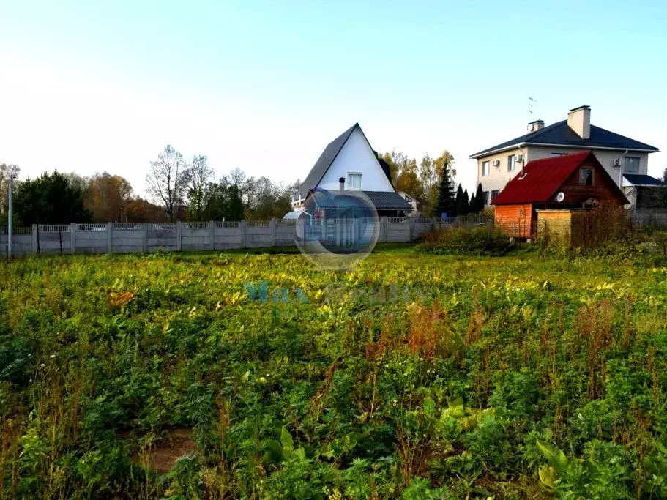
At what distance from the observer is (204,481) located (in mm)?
3055

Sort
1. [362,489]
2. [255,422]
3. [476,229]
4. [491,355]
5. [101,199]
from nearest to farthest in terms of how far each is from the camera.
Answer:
1. [362,489]
2. [255,422]
3. [491,355]
4. [476,229]
5. [101,199]

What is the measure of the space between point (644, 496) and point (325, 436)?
1971mm

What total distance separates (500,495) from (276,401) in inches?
74.4

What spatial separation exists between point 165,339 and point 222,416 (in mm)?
3022

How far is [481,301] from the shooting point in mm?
8295

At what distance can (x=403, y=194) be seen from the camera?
215 feet

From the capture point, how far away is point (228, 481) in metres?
3.12

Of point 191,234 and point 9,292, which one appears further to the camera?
point 191,234

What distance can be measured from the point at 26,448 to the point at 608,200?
26.6m

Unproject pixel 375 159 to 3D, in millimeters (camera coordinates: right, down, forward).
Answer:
(3073, -6566, 37498)

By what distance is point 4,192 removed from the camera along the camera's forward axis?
148 feet

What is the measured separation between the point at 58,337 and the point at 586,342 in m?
6.07

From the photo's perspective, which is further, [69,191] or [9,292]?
[69,191]

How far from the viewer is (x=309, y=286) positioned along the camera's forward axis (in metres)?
10.1

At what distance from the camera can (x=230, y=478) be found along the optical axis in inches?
124

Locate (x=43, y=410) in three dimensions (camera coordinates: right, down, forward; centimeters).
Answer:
(-212, 117, 380)

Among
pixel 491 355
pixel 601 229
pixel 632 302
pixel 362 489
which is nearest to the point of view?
pixel 362 489

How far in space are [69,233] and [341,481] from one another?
68.5ft

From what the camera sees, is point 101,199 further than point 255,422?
Yes

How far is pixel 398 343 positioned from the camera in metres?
5.63

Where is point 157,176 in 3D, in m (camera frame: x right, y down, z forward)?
(-15.90, -6.66, 46.73)

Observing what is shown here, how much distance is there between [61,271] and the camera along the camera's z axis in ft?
40.9
